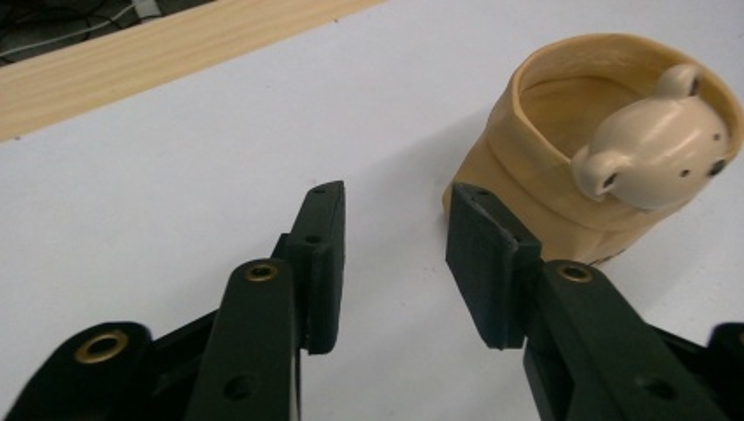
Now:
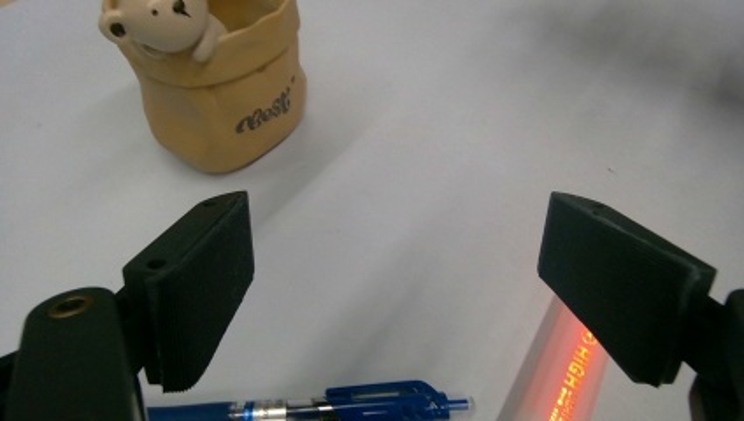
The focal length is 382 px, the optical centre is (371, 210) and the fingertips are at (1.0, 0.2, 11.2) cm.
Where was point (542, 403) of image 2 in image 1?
out of view
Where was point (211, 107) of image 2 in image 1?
[590, 245]
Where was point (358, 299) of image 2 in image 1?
out of view
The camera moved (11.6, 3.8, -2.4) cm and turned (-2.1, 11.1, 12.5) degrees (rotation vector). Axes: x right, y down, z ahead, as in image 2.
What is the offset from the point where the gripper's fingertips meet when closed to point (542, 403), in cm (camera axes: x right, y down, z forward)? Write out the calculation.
In image 1: out of view, so can't triangulate
Depth by eye: about 16.4 cm
Right of the camera = (x - centre x) * depth / focal length = (542 - 371) * 16.4 / 382 = 7.3 cm
Down from the camera = (y - centre y) * depth / focal length = (403 - 210) * 16.4 / 382 = 8.3 cm
Offset = (right, down, depth) - fingertips = (7.3, 8.3, 16.4) - (1.0, 0.2, 11.2) = (6.3, 8.1, 5.2) cm
Would the fingertips close on that exact spot? no
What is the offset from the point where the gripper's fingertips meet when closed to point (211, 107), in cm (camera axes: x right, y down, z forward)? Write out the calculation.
In image 1: (590, 245)
Lens distortion: small
With the camera's turn undone = (590, 245) rotated by (2.1, -11.1, -12.5) degrees = (502, 192)
Disparity in x = 502 - 211 = 291 px
Pixels from centre = 502 - 371 = 131 px
Depth = (focal length * move right - pixels from centre * move ahead) / disparity = (382 * 11.6 - 131 * (-2.4)) / 291 = (4431.2 - (-314.4)) / 291 = 4745.6 / 291 = 16.3 cm
Right of the camera = (x - centre x) * depth / focal length = (211 - 371) * 16.3 / 382 = -6.8 cm
Down from the camera = (y - centre y) * depth / focal length = (107 - 210) * 16.3 / 382 = -4.4 cm
Offset = (right, down, depth) - fingertips = (-6.8, -4.4, 16.3) - (1.0, 0.2, 11.2) = (-7.8, -4.6, 5.1) cm
Would the fingertips close on that exact spot? no
